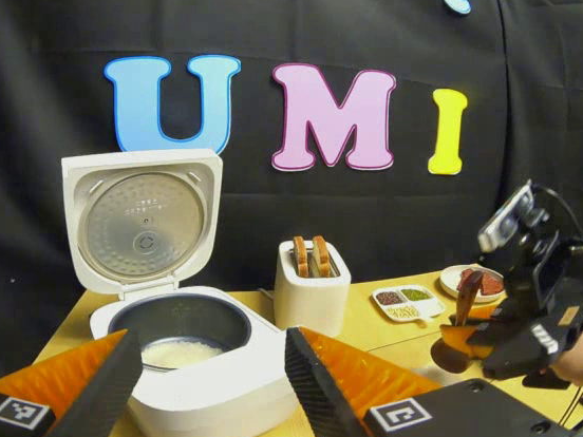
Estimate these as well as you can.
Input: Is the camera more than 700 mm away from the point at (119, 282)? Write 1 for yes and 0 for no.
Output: 0
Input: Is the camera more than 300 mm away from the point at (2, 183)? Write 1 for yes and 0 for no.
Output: 1
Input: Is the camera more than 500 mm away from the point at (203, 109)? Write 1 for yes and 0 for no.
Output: 1
